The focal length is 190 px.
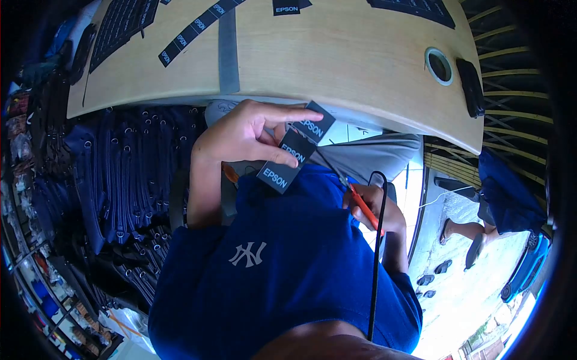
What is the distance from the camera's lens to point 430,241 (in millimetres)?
1024

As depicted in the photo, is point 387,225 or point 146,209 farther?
point 146,209

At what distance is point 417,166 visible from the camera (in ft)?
2.944

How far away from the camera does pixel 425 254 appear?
41.91 inches

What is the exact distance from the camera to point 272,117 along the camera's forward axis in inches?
7.50

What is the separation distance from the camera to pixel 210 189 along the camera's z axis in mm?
270

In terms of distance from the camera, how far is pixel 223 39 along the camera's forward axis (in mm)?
204

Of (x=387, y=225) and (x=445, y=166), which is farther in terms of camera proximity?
(x=445, y=166)

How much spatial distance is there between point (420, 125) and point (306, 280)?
0.858ft

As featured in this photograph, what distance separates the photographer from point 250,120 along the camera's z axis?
0.189m

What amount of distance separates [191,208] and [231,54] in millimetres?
249

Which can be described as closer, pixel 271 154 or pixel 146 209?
pixel 271 154

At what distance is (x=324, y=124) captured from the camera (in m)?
0.211

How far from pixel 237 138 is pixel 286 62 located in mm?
122

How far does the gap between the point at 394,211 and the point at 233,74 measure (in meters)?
0.323

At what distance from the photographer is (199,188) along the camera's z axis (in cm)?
25.2

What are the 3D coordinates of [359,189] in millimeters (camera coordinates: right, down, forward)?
(133, 14, 281)

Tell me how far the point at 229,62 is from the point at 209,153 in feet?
0.444

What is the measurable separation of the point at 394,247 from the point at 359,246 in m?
0.119

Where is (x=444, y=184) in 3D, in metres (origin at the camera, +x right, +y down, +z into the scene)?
(1.182, 0.018, 0.911)

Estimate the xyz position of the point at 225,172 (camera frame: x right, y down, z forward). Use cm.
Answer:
(-16.3, -2.9, 55.5)

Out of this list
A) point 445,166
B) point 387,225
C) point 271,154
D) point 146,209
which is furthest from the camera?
point 445,166

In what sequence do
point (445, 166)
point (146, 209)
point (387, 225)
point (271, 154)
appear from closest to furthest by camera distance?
point (271, 154), point (387, 225), point (146, 209), point (445, 166)
